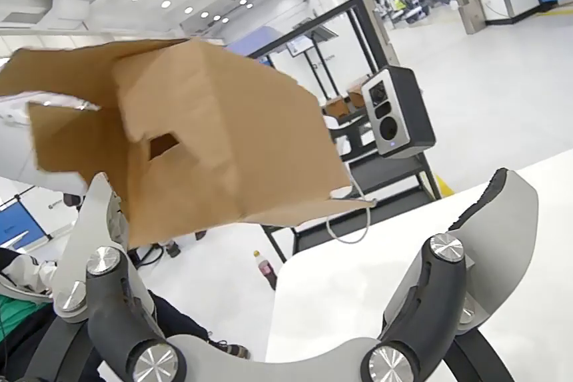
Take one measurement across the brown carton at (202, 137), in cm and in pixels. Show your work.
True size ≈ 15.5 cm
Opposite edges: (35, 151), (325, 128)
Size in the image = √((325 − 35)² + (151 − 128)²) = 291 px
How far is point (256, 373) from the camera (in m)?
0.062
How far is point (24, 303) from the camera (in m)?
1.087
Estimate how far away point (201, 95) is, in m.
0.132
